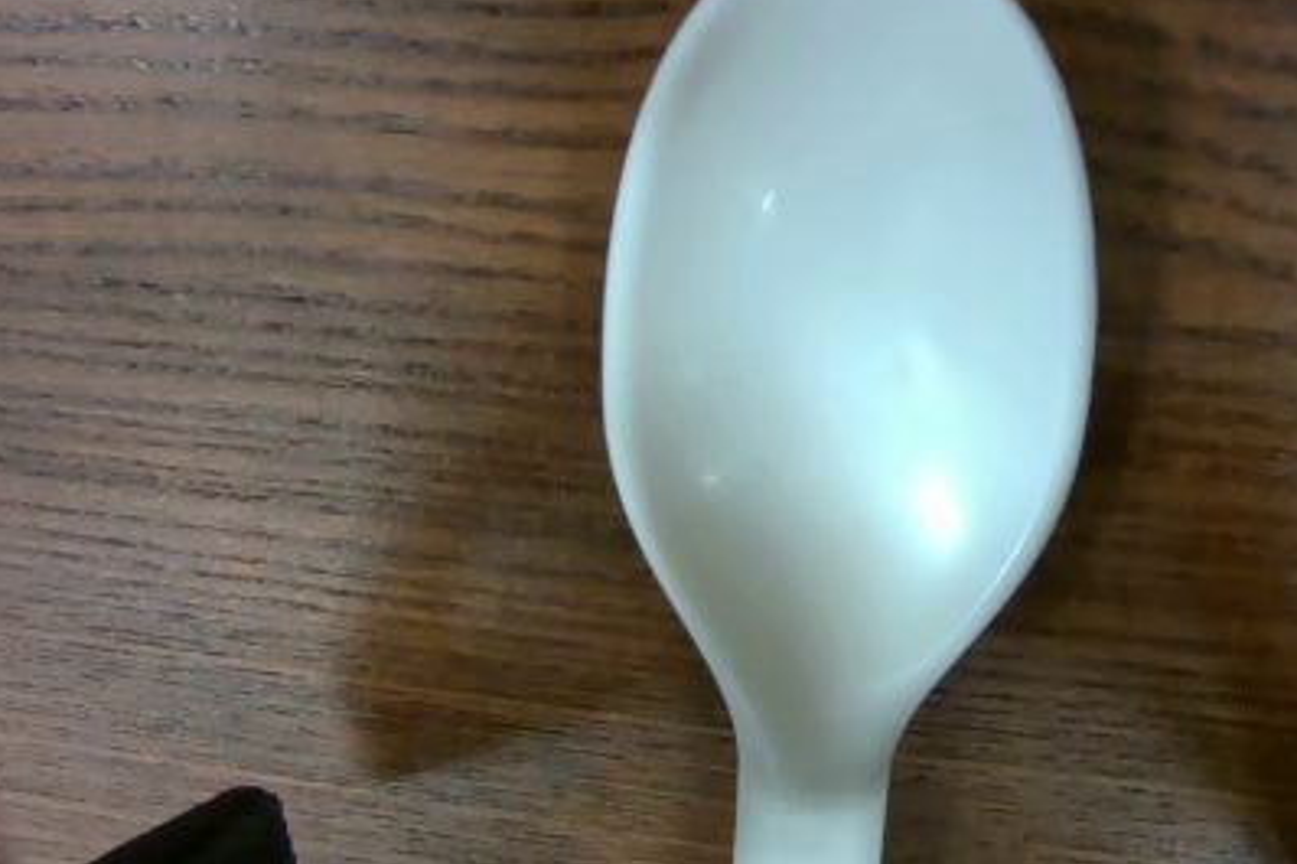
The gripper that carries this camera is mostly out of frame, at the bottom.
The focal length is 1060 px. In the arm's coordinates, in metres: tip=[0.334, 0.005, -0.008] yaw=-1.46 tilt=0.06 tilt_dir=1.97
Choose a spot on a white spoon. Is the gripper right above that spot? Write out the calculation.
White spoon: at (855, 268)
Spot straight below the gripper: (802, 847)
Offset right in the image ≈ 0.004 m
Offset up in the image ≈ 0.054 m
Image right, in the arm's axes = (cos(yaw), sin(yaw)) = (cos(-1.46), sin(-1.46)) = (0.111, -0.994)
Image up, in the arm's axes = (-sin(yaw), cos(yaw)) = (0.994, 0.111)
Move = offset right × image right + offset up × image up = 0.004 × (0.111, -0.994) + 0.054 × (0.994, 0.111) = (0.054, 0.002) m
New position = tip + move = (0.334, 0.005) + (0.054, 0.002) = (0.388, 0.007) m
Distance to move = √(0.054² + 0.002²) = 0.054 m
Lined up (within 0.02 m)? 0.054 ≥ 0.02, so no
